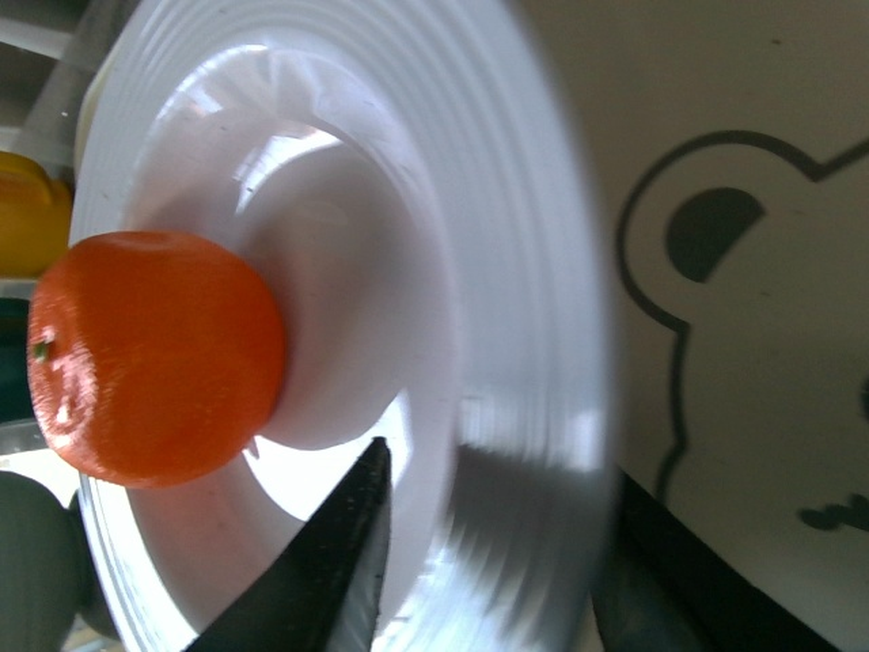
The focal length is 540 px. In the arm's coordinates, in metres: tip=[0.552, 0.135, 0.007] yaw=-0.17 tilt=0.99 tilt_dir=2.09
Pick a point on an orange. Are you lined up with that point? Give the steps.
Orange: pixel (158, 333)
Going straight down, the gripper lands at: (477, 453)
Gap right in the image ≈ -0.071 m
Gap up in the image ≈ 0.025 m
Image right, in the arm's axes = (cos(yaw), sin(yaw)) = (cos(-0.17), sin(-0.17)) = (0.986, -0.169)
Image up, in the arm's axes = (-sin(yaw), cos(yaw)) = (0.169, 0.986)
Move = gap right × image right + gap up × image up = -0.071 × (0.986, -0.169) + 0.025 × (0.169, 0.986) = (-0.066, 0.037) m
Target = tip + move = (0.552, 0.135) + (-0.066, 0.037) = (0.486, 0.172) m
Distance to move = √((-0.066)² + 0.037²) = 0.076 m
Lined up (within 0.02 m)? 0.076 ≥ 0.02, so no
